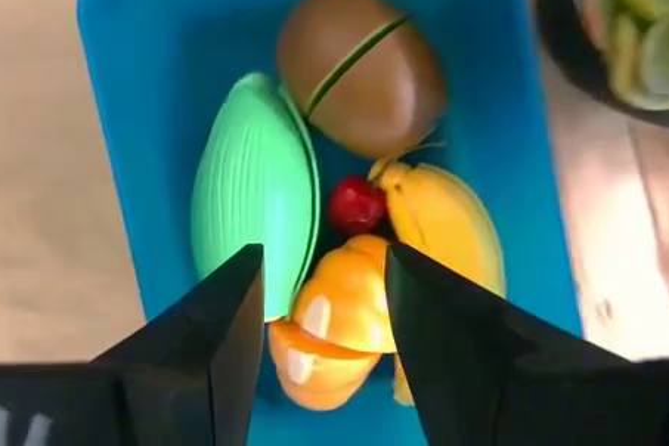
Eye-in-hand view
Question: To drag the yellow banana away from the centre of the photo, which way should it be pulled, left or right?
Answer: right

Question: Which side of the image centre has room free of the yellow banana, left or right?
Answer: left

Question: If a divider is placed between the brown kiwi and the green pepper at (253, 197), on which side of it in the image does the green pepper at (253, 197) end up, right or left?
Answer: left

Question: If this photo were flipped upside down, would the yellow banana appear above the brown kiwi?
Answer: yes

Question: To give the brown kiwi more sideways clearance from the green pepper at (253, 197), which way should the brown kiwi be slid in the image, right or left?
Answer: right

